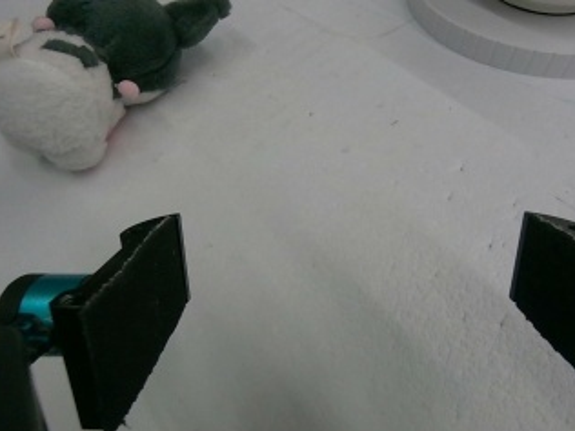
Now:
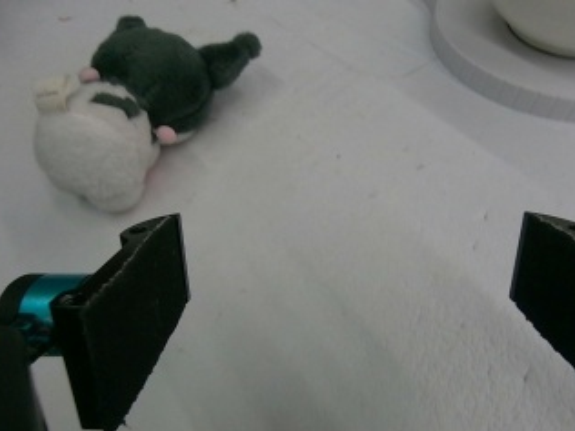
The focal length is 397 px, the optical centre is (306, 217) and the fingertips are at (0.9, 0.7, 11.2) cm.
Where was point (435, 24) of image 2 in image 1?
out of view
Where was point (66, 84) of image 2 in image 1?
[14, 29]
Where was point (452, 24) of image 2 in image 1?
out of view
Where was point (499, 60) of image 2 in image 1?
[475, 17]
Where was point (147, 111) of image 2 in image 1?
[107, 63]
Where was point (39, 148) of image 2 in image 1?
out of view
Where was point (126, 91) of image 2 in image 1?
[83, 41]
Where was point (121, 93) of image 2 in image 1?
[76, 42]
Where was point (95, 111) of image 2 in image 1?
[47, 58]
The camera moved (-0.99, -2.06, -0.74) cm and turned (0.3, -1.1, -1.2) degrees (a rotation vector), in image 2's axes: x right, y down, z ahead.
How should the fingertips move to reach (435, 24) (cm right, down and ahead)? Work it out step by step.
In image 1: out of view, so can't triangulate
Depth by eye ≈ 27.1 cm
Right of the camera ≈ 8.9 cm
Down from the camera ≈ -13.3 cm
From the fingertips = (right, down, depth) - fingertips = (8.9, -13.3, 27.1) - (0.9, 0.7, 11.2) = (8.0, -14.0, 15.9) cm
Would closing now pinch that exact spot? no
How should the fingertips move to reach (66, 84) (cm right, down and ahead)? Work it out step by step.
In image 1: (14, 29)
Lens distortion: small
Corrected for the turn = (14, 29) rotated by (-0.3, 1.1, 1.2) degrees = (30, 28)
Shift in y = 28 - 84 = -56 px
Pixels from centre = 28 - 217 = -189 px
Depth = (focal length · move down - pixels from centre · move ahead) / shift = (397 · (-2.06) - (-189) · (-0.74)) / (-56) = (-817.82 - 139.86) / (-56) = -957.68 / (-56) = 17.1 cm
Right of the camera ≈ -10.5 cm
Down from the camera ≈ -5.8 cm
From the fingertips = (right, down, depth) - fingertips = (-10.5, -5.8, 17.1) - (0.9, 0.7, 11.2) = (-11.4, -6.5, 5.9) cm
Would closing now pinch that exact spot? no
